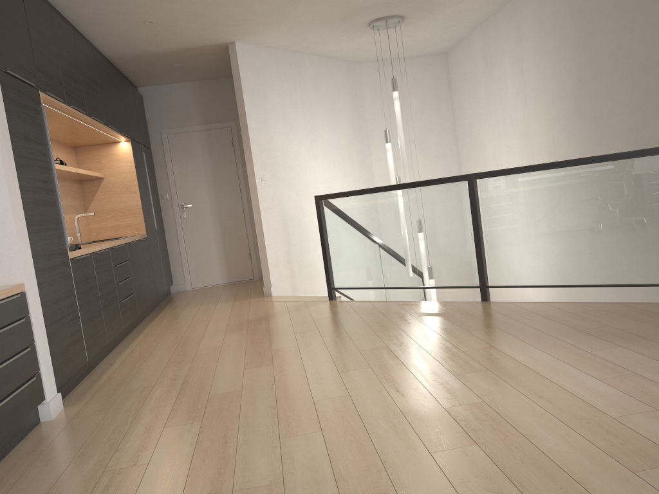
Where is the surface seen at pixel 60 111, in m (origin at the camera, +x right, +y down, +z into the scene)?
(-2.00, -1.01, 4.24)

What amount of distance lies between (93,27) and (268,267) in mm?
2799

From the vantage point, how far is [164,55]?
608 cm

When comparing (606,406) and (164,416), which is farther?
(164,416)

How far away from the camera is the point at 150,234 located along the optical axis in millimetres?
6521

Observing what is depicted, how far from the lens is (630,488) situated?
1.69 m

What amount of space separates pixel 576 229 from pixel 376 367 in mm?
1847

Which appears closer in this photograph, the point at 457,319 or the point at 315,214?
the point at 457,319

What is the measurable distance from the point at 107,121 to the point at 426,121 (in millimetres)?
4294

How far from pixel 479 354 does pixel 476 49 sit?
4.80m

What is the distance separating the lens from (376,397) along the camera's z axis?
2716mm

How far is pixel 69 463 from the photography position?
2.45 meters

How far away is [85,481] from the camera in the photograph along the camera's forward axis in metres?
2.25

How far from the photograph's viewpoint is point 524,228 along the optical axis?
4.20 m

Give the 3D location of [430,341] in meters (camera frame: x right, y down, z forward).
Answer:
(0.63, 0.59, 3.54)

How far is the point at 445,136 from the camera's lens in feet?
25.9

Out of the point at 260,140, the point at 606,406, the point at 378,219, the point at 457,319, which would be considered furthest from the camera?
the point at 260,140

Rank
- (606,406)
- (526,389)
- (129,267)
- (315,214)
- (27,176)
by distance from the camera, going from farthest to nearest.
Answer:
(315,214) > (129,267) > (27,176) > (526,389) > (606,406)

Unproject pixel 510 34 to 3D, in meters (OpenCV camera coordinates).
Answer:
(1.88, -2.21, 5.92)

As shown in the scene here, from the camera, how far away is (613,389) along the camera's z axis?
95.7 inches

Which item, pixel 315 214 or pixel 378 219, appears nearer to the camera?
pixel 378 219

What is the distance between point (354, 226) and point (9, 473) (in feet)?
11.0

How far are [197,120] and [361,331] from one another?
4.55 meters
